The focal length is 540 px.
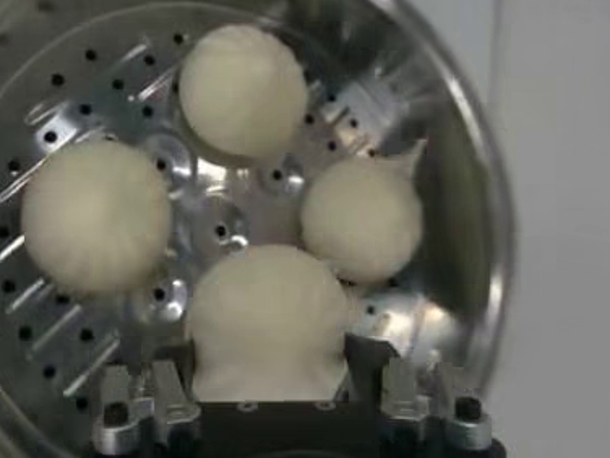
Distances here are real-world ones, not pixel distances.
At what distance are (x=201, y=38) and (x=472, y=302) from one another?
0.223m

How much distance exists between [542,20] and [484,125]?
0.350 m

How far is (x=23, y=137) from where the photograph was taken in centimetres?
27.3

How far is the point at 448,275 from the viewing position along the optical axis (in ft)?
1.085

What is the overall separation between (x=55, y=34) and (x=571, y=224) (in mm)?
454

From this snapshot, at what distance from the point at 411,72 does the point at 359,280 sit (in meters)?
0.129

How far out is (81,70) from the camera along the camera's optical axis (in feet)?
0.954

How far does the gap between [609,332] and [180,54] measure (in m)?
0.394

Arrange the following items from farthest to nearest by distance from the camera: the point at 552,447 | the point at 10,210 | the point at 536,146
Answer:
the point at 536,146 → the point at 552,447 → the point at 10,210

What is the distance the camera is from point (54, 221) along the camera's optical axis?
0.235 meters

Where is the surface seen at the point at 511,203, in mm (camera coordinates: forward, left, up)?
(321, -118, 14)

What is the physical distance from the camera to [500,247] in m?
0.314

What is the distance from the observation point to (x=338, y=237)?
0.322 m

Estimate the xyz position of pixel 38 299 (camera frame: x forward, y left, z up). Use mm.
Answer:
(261, 137, -36)

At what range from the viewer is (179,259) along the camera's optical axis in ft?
0.980

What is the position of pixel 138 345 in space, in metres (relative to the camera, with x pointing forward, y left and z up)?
(0.281, 0.090, -0.063)

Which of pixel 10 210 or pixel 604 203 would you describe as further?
pixel 604 203

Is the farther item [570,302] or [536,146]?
[536,146]

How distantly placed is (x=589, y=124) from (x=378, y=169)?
0.295 m

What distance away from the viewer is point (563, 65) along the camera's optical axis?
0.558 m

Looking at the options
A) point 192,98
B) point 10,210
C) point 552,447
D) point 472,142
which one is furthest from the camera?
point 552,447

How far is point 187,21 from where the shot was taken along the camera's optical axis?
1.037ft

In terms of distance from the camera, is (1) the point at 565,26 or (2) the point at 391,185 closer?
(2) the point at 391,185
